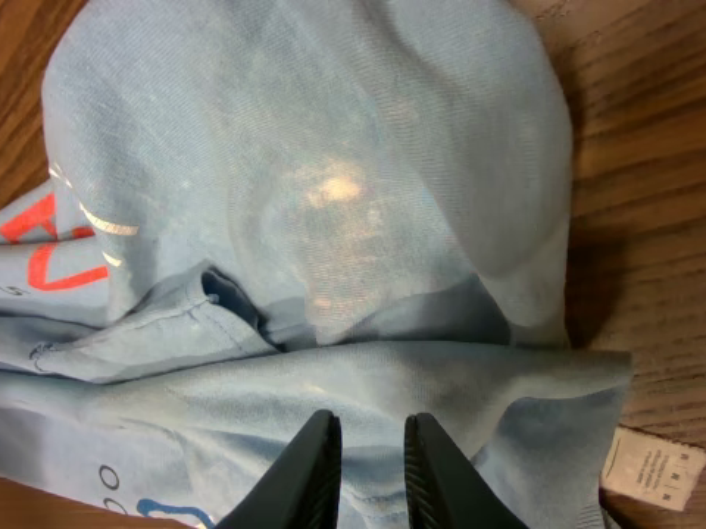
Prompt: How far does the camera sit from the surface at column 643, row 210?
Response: Close to 0.119 metres.

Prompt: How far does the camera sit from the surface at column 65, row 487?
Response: Close to 0.279 metres.

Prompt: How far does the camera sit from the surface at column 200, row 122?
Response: Close to 0.132 metres.

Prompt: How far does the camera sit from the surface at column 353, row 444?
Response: Close to 0.167 metres.

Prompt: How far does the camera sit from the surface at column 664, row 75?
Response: Close to 0.106 metres.

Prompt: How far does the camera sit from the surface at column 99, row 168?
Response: Close to 0.144 metres.

